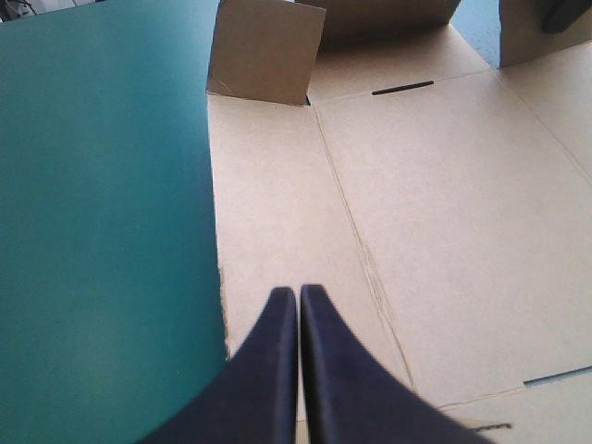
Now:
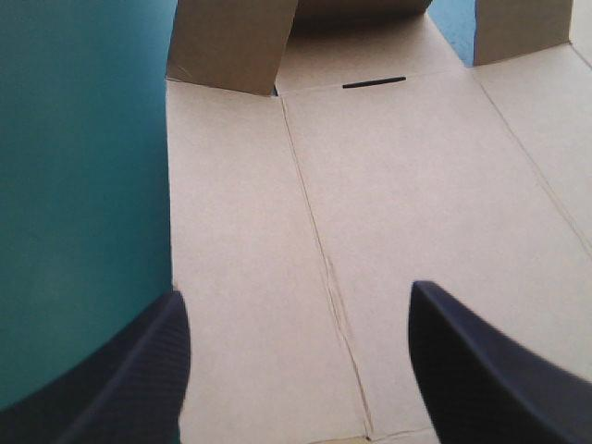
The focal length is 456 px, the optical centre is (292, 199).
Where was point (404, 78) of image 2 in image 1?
[432, 82]
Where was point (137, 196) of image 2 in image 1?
[182, 197]
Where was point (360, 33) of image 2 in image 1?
[387, 46]
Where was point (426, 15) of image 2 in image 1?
[450, 25]
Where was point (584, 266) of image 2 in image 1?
out of view
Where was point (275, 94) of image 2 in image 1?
[307, 104]
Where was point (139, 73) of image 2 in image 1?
[181, 92]
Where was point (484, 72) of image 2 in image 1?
[511, 72]
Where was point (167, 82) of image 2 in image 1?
[208, 96]
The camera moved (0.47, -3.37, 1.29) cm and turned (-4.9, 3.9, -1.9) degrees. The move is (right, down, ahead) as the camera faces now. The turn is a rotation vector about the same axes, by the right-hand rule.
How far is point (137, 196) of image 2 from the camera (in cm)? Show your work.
Match in image 1: (182, 197)
Lens distortion: small
Corrected for the turn = (182, 197) rotated by (4.9, -3.9, 1.9) degrees = (149, 153)
Parallax in y = 153 − 196 = -43 px
Pixels from centre = 153 − 199 = -46 px
Depth = (focal length × move down − pixels from centre × move ahead) ÷ parallax = (456 × (-3.37) − (-46) × 1.29) ÷ (-43) = (-1536.72 − (-59.34)) ÷ (-43) = -1477.38 ÷ (-43) = 34.4 cm
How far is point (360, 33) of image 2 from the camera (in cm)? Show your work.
Match in image 1: (387, 46)
Lens distortion: small
Corrected for the turn = (387, 46) rotated by (4.9, -3.9, 1.9) degrees = (363, 6)
Parallax in y = 6 − 33 = -27 px
Pixels from centre = 6 − 199 = -193 px
Depth = (focal length × move down − pixels from centre × move ahead) ÷ parallax = (456 × (-3.37) − (-193) × 1.29) ÷ (-27) = (-1536.72 − (-248.97)) ÷ (-27) = -1287.75 ÷ (-27) = 47.7 cm
